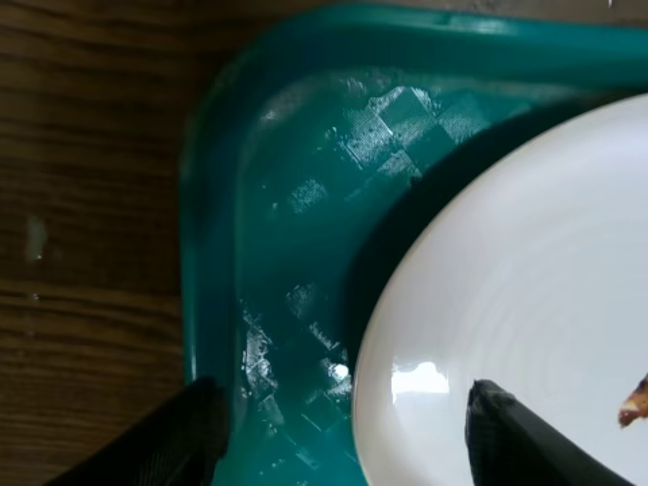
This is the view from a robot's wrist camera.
need distance the surface at column 353, row 290 to the surface at column 467, row 184
A. 5.1 cm
B. 10.8 cm
C. 23.1 cm
D. 2.4 cm
-> A.
Let me know the depth of the surface at column 353, row 290.
A. 14.6 cm
B. 50.7 cm
C. 7.9 cm
D. 27.2 cm
-> A.
What is the direct line distance between the surface at column 362, row 419 and the surface at column 305, row 401?
A. 1.3 cm
B. 0.8 cm
C. 2.3 cm
-> C.
what is distance of the surface at column 47, row 293 to the camera
A. 8.1 cm
B. 14.8 cm
-> B.
What distance is the surface at column 305, row 401 from the camera at?
A. 30.6 cm
B. 16.0 cm
-> B.
Say the depth of the surface at column 467, row 184.
A. 6.7 cm
B. 19.3 cm
C. 13.6 cm
D. 9.5 cm
-> C.
Next, the distance between the surface at column 47, row 293 and the surface at column 400, row 282.
A. 11.5 cm
B. 30.4 cm
C. 49.4 cm
D. 18.7 cm
-> A.
What's the depth of the surface at column 362, row 419 in this frame?
A. 14.8 cm
B. 21.8 cm
C. 10.0 cm
-> A.
